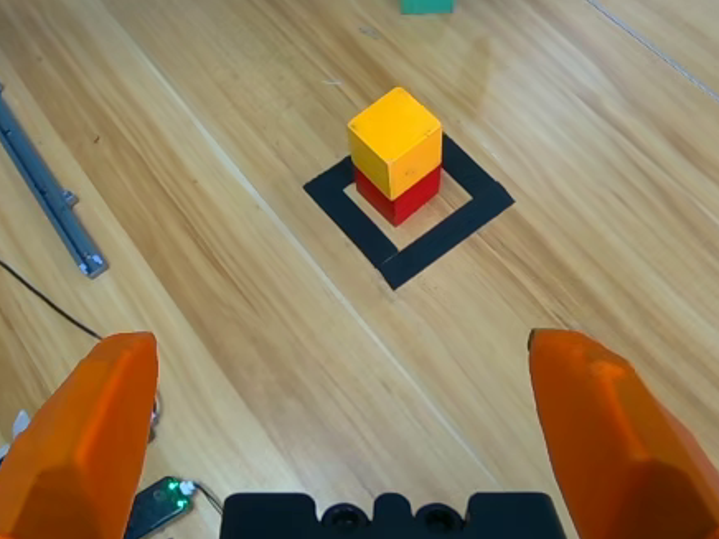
Compare the depth of the surface at column 498, row 368 and the surface at column 718, row 63; which is closer to the camera?
The surface at column 498, row 368
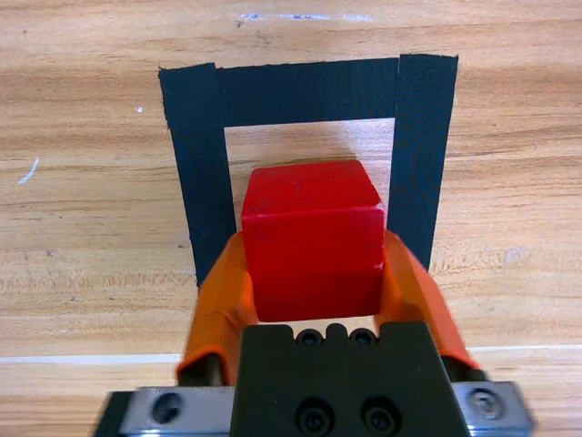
Compare the depth of the surface at column 380, row 384 and the surface at column 482, row 151; which is closer to the camera?
The surface at column 380, row 384
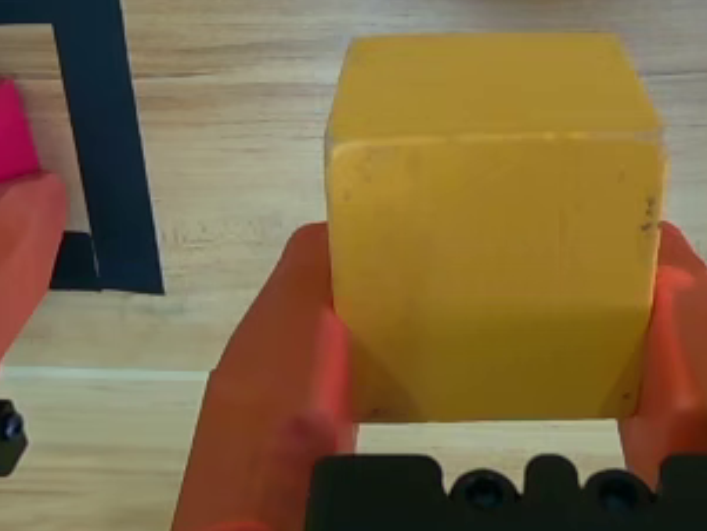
Compare the depth of the surface at column 214, row 59 and the surface at column 607, row 454; which is closer to the camera?
The surface at column 214, row 59
